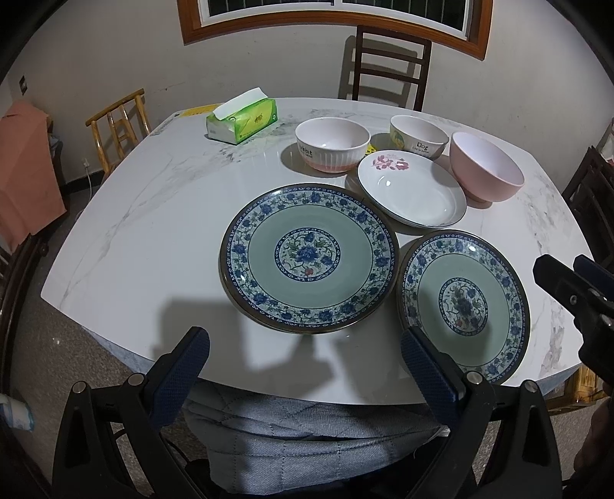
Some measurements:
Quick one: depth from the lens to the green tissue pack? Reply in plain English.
The camera depth at the green tissue pack is 39.5 cm.
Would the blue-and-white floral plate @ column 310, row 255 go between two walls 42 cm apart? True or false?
True
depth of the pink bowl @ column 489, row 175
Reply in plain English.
The pink bowl @ column 489, row 175 appears at a camera distance of 24.6 cm.
